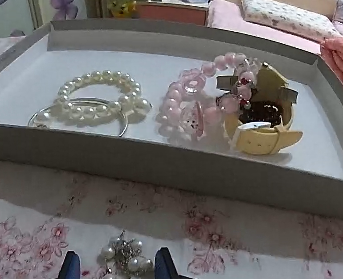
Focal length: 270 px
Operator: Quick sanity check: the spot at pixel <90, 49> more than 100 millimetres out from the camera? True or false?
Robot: True
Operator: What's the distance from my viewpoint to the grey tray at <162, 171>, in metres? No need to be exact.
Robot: Approximately 0.14 metres.
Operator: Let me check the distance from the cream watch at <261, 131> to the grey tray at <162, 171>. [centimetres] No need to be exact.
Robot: Estimated: 7 centimetres.
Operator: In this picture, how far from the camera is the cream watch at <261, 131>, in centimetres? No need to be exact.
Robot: Approximately 17 centimetres.
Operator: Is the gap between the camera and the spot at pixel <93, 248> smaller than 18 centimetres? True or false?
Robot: True
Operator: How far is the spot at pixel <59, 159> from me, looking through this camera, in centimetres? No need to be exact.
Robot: 15 centimetres from the camera.
